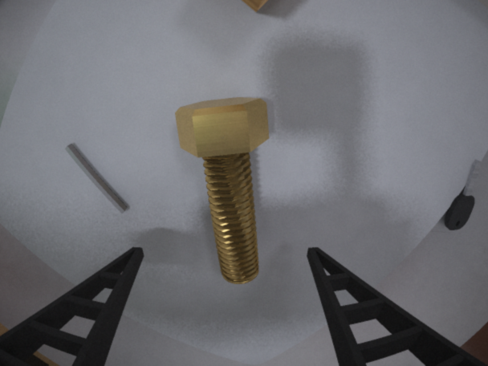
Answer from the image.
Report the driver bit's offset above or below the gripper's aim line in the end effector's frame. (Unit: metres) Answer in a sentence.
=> Shift 0.024 meters up to line up.
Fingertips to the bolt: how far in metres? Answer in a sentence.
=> It's 0.033 meters.
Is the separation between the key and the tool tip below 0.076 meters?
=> no
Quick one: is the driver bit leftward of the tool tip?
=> yes
